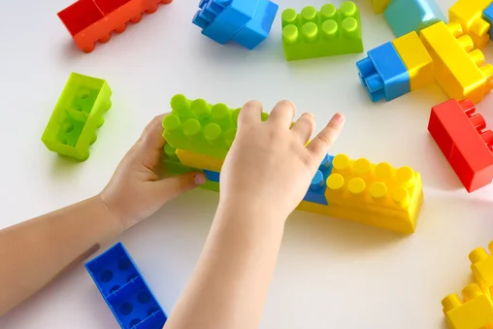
Does the green building block at (78, 116) fit in 2 in of space side to side? Reply YES or NO. -> YES
The blue building block at (128, 298) — depth? Report lengths in inches. -> 30.4
What's the overall length of the green building block at (78, 116)? Report lengths in inches. -> 2.5
What's the span of the yellow building block at (374, 194) along its longest direction? Report lengths in inches. -> 2.7
What's the depth of the green building block at (78, 116) in this frame? Report lengths in inches. -> 32.9
